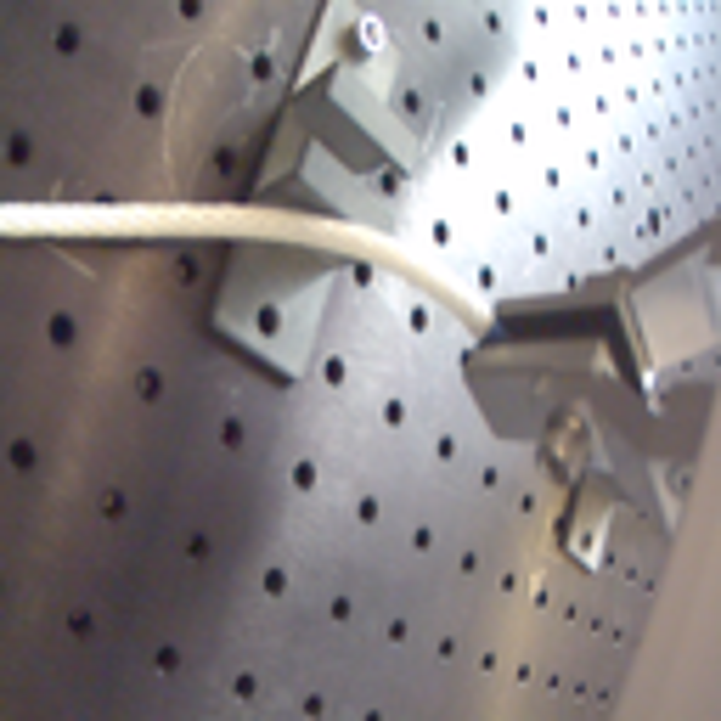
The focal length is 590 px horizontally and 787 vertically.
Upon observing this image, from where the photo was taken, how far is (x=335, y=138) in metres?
0.16

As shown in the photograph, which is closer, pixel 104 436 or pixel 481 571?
pixel 104 436

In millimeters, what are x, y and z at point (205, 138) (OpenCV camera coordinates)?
(-42, -45, 149)

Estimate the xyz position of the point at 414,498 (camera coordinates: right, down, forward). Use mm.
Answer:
(16, 33, 191)

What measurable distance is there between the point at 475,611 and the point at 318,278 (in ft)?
0.37

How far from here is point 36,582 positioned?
12.3 cm

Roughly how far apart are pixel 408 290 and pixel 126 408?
93mm

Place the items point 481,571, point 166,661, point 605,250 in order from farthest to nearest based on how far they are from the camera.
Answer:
point 605,250, point 481,571, point 166,661

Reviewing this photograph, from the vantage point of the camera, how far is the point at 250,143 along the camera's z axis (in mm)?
157

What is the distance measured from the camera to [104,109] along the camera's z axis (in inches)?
5.20

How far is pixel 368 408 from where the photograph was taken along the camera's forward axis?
181mm

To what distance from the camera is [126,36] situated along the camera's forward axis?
0.14 m

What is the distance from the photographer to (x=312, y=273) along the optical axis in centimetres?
16.4

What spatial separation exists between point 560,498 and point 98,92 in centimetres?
20.6

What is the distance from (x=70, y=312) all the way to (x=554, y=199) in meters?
0.19

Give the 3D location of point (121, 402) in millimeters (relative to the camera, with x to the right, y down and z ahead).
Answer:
(-60, 7, 137)

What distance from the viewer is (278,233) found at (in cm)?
14.1

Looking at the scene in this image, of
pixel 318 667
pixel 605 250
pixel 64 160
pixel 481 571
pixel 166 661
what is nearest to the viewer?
pixel 64 160

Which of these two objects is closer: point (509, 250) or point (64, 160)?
point (64, 160)

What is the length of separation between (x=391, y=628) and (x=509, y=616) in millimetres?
55

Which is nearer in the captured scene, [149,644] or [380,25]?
[149,644]

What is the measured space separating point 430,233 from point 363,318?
3.6cm

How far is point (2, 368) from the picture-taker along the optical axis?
119 mm
